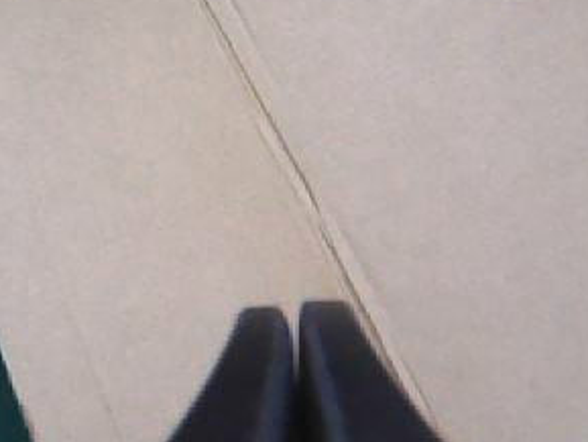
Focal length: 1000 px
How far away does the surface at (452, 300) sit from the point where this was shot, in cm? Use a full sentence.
From the viewpoint of this photo, the surface at (452, 300) is 29.5 centimetres away.
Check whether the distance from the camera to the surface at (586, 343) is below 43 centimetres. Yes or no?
Yes.
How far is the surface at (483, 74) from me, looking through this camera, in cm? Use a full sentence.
The surface at (483, 74) appears at a camera distance of 31.6 centimetres.
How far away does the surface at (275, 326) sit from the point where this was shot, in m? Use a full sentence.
The surface at (275, 326) sits 0.111 metres from the camera.
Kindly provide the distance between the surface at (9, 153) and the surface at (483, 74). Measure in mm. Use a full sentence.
The real-world distance between the surface at (9, 153) and the surface at (483, 74) is approximately 149 millimetres.
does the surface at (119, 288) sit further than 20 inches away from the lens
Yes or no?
No.
